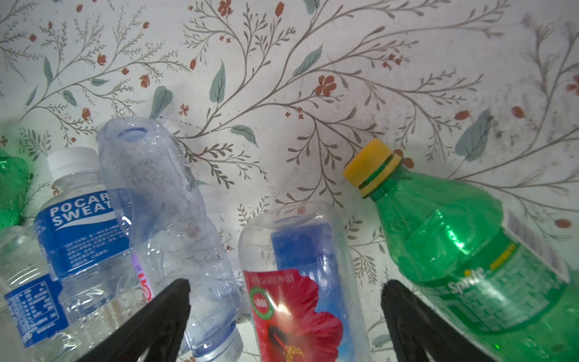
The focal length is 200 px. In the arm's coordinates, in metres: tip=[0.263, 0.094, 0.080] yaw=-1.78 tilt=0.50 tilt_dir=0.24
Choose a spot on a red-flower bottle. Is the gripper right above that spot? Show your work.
Red-flower bottle: at (294, 298)
Going straight down, the gripper lands at: (291, 284)
Gap right in the image: about 0.001 m
Gap up in the image: about -0.007 m
Image right, in the arm's axes = (cos(yaw), sin(yaw)) = (cos(-1.78), sin(-1.78)) = (-0.208, -0.978)
Image up, in the arm's axes = (-sin(yaw), cos(yaw)) = (0.978, -0.208)
Move = gap right * image right + gap up * image up = 0.001 * (-0.208, -0.978) + (-0.007) * (0.978, -0.208) = (-0.007, 0.000) m
Target = tip + move = (0.263, 0.094) + (-0.007, 0.000) = (0.256, 0.094) m
Length of the move = sqrt((-0.007)^2 + 0.000^2) = 0.007 m
Lined up (within 0.02 m)? 0.007 < 0.02, so yes
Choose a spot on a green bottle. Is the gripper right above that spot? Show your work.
Green bottle: at (463, 250)
Going straight down, the gripper lands at: (291, 284)
Gap right in the image: about 0.079 m
Gap up in the image: about 0.019 m
Image right, in the arm's axes = (cos(yaw), sin(yaw)) = (cos(-1.78), sin(-1.78)) = (-0.208, -0.978)
Image up, in the arm's axes = (-sin(yaw), cos(yaw)) = (0.978, -0.208)
Move = gap right * image right + gap up * image up = 0.079 * (-0.208, -0.978) + 0.019 * (0.978, -0.208) = (0.002, -0.081) m
Target = tip + move = (0.263, 0.094) + (0.002, -0.081) = (0.265, 0.013) m
Length of the move = sqrt(0.002^2 + (-0.081)^2) = 0.081 m
Lined up (within 0.02 m)? 0.081 >= 0.02, so no
